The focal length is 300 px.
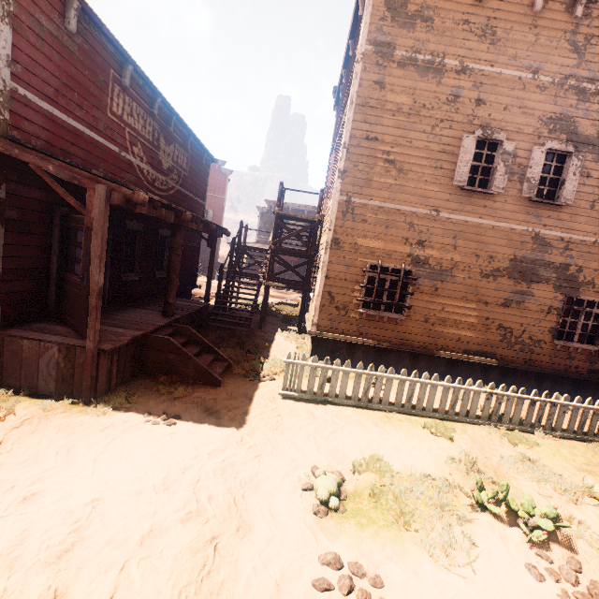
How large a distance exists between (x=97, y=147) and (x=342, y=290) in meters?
7.05

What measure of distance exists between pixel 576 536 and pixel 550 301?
7.09 metres

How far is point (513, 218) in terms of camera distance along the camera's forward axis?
28.5ft

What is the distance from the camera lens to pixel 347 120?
27.4ft

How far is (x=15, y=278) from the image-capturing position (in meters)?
5.38

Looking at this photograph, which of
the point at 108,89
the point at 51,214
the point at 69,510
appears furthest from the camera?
the point at 108,89

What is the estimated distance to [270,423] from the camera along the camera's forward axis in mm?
5477

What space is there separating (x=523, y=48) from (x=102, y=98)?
10877 mm

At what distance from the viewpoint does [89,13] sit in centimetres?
580

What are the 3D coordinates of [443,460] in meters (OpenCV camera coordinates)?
(2.47, 2.76, 5.16)

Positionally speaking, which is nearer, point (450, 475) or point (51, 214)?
point (450, 475)

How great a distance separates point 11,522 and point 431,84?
11667 millimetres

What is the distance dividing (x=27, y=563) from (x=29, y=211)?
5471 mm

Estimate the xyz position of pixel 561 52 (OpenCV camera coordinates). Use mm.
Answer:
(7117, -6710, 8148)

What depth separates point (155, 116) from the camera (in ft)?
29.7

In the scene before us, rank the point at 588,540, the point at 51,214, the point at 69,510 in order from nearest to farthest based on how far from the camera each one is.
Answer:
the point at 69,510 < the point at 588,540 < the point at 51,214

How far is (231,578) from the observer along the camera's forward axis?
275 centimetres

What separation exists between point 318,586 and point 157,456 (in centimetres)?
260

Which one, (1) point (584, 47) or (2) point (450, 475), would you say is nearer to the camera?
(2) point (450, 475)

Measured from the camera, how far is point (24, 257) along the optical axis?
5516 millimetres

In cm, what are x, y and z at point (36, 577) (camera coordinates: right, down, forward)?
(-219, 233, 250)

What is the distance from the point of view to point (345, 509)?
371 cm

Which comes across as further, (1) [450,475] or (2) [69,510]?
(1) [450,475]
